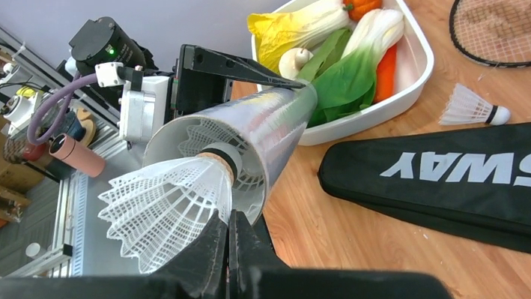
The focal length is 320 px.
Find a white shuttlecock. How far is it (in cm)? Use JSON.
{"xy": [469, 109], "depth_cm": 44.6}
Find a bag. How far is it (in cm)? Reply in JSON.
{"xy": [457, 181], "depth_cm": 43.6}
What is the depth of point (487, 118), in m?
0.447
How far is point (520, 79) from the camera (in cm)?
46.5
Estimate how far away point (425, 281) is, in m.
0.033
